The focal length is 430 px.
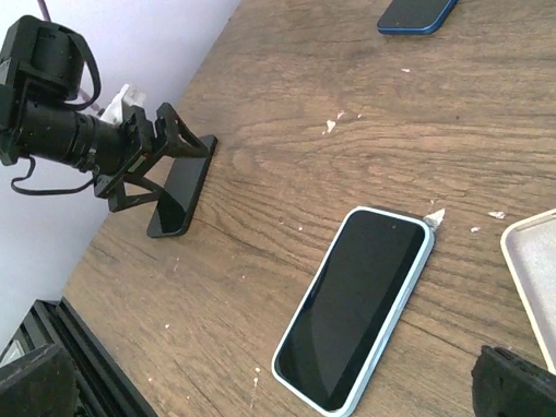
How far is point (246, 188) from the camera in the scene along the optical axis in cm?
47.3

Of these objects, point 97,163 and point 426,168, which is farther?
point 97,163

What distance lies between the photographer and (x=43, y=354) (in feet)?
0.27

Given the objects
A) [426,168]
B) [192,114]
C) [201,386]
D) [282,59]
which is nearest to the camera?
[426,168]

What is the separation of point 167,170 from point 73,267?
26.5cm

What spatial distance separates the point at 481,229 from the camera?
29.2 cm

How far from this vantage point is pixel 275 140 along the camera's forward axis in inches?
18.99

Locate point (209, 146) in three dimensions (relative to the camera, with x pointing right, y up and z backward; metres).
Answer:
(-0.089, 0.080, -0.554)

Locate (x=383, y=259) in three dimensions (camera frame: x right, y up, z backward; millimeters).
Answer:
(77, -37, -312)

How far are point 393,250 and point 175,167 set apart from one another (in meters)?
0.35

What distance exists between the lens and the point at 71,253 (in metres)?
0.70

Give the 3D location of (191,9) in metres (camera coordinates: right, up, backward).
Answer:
(-0.152, 0.350, -0.749)

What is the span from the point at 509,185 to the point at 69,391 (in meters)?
0.29

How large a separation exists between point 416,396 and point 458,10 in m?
0.34

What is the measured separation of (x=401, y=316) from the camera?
297 mm

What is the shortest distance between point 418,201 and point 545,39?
6.20 inches

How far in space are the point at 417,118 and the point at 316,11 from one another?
271mm

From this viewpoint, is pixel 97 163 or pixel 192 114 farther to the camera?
pixel 192 114

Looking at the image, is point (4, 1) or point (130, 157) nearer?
point (130, 157)

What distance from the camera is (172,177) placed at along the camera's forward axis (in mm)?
567

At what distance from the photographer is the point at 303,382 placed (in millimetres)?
304

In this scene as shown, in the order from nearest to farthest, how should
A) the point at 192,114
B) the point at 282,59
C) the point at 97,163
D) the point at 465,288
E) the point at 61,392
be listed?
the point at 61,392 < the point at 465,288 < the point at 97,163 < the point at 282,59 < the point at 192,114

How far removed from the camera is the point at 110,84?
2.253 feet
